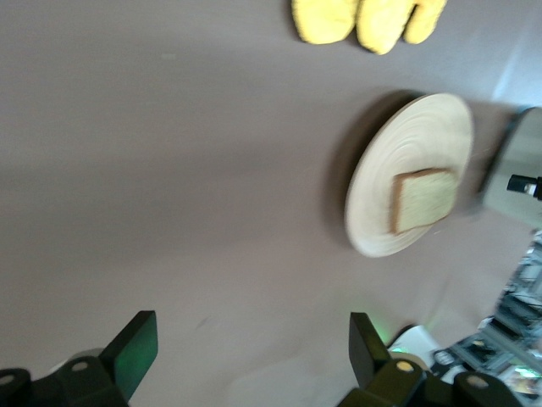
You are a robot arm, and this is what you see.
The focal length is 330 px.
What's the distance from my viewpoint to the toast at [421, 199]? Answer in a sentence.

The estimated depth of the toast at [421, 199] from the camera is 61 centimeters.

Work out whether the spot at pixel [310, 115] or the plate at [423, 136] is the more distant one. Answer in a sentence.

Of the spot at pixel [310, 115] and the plate at [423, 136], the one with the larger depth is the plate at [423, 136].

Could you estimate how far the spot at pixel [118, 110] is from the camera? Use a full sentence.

The camera's distance to the spot at pixel [118, 110] comes out to 31 centimeters.

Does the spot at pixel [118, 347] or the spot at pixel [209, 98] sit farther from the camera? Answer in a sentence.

Of the spot at pixel [118, 347] and the spot at pixel [209, 98], the camera is farther from the spot at pixel [209, 98].

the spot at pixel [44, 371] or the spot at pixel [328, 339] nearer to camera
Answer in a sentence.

Of the spot at pixel [328, 339] and the spot at pixel [44, 371], the one nearer the lens is the spot at pixel [44, 371].

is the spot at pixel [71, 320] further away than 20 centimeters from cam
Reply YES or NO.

YES.

